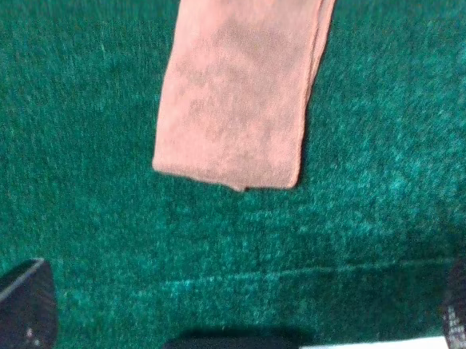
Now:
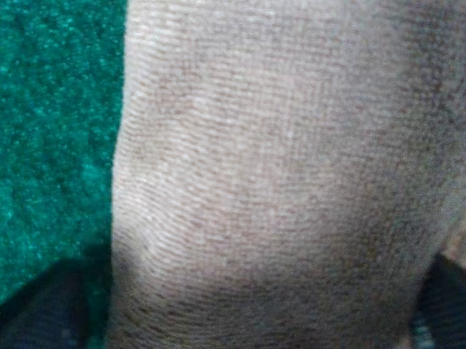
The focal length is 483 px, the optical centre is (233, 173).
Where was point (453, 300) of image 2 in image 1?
on the gripper
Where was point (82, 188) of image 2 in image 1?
[165, 7]
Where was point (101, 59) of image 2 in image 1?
out of view
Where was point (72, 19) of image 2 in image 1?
out of view
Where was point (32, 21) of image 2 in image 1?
out of view
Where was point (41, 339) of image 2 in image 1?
on the gripper
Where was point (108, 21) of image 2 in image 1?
out of view
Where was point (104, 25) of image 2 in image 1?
out of view
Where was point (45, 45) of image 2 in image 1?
out of view
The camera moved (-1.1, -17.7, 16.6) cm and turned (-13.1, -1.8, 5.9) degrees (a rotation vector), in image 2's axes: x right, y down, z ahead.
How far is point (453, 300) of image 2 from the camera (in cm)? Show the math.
Same point in image 1: it moves with the camera, so can't triangulate
Estimated depth ≈ 9.1 cm
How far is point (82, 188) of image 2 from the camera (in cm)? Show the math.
Same point in image 1: (165, 7)
Lens distortion: small
With the camera's turn undone = (165, 7) rotated by (13.1, 1.8, -5.9) degrees = (149, -120)
Shift in y = -120 - 188 = -308 px
Pixels from centre = -120 - 173 = -293 px
Depth = (focal length · move down - pixels from centre · move ahead) / shift = (483 · (-17.7) - (-293) · 16.6) / (-308) = (-8549.1 - (-4863.8)) / (-308) = -3685.3 / (-308) = 12.0 cm
